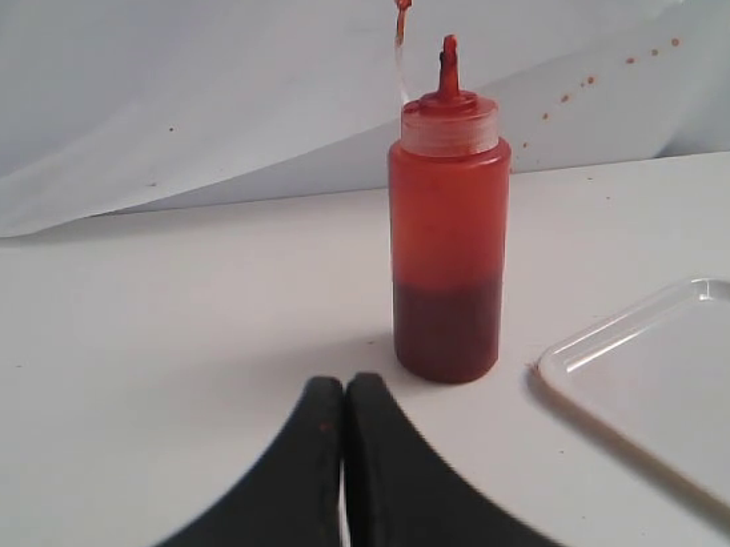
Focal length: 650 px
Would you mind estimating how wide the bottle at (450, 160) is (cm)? 6.4 cm.
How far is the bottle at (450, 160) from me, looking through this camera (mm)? 342 mm.
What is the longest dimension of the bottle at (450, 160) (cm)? 19.3 cm.
